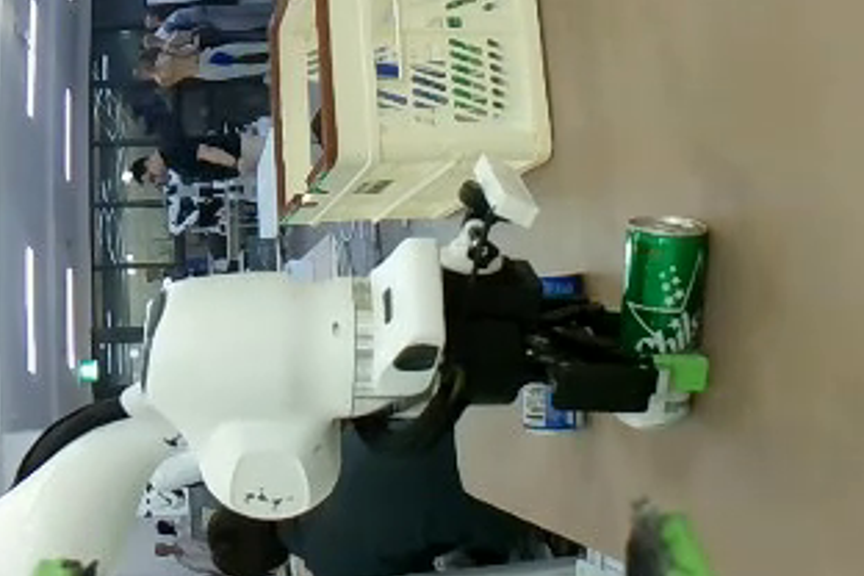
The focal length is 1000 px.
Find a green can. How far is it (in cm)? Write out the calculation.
Location: (668, 247)
Edge pixels: (660, 354), (668, 216)
Size in pixels = √((668 − 660)² + (354 − 216)²) = 138 px
Real size ≈ 8.9 cm
Depth = focal length × real size / size in pixels = 1000 × 8.9 / 138 = 64.5 cm
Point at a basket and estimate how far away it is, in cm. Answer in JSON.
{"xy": [405, 26], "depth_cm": 85.1}
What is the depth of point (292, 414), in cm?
57.8
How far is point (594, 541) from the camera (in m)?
0.821
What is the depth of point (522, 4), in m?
0.880
